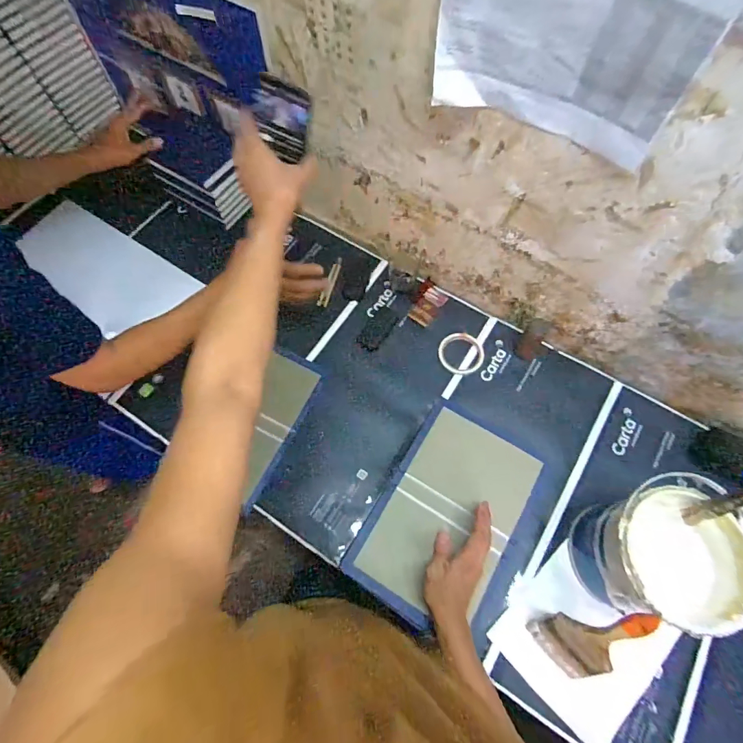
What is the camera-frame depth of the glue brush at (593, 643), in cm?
63.2
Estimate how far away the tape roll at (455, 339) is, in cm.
89.7
